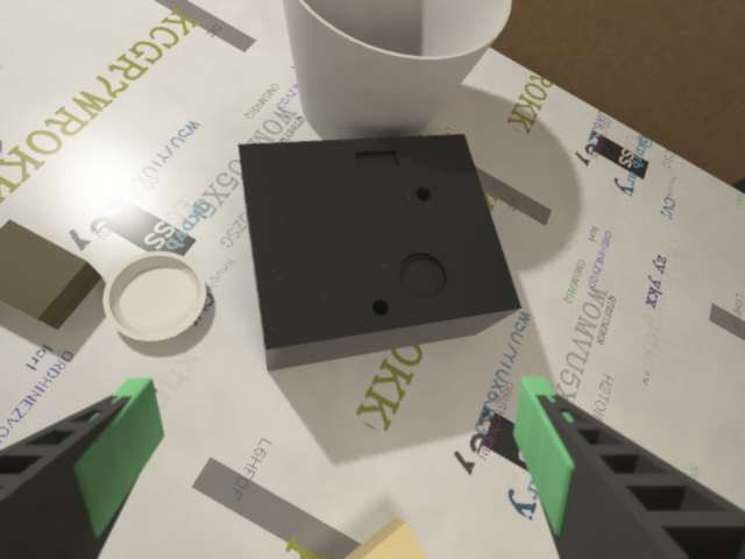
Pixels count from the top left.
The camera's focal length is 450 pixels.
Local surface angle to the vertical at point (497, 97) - 90 degrees
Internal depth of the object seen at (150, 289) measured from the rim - 0.8 cm
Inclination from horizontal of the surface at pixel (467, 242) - 0 degrees
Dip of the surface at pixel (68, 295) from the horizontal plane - 90 degrees
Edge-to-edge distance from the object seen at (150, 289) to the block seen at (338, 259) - 3.2 cm
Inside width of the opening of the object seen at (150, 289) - 5.5 cm
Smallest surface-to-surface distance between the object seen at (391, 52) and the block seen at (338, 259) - 1.9 cm
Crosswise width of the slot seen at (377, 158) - 1.2 cm
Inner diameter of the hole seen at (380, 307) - 1.0 cm
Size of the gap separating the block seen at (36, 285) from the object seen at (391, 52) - 18.6 cm
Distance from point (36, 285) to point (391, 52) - 24.7 cm
